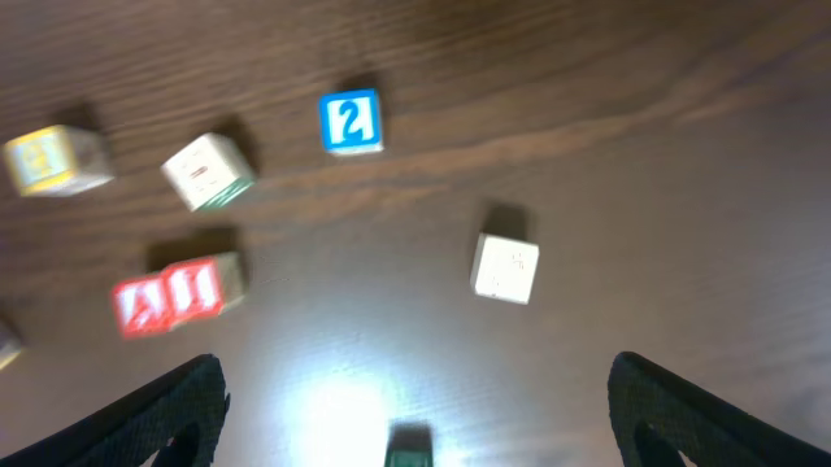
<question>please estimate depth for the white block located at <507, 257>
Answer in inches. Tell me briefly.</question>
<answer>Approximately 8.9 in.</answer>
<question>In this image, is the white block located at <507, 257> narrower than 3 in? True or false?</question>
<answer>True.</answer>
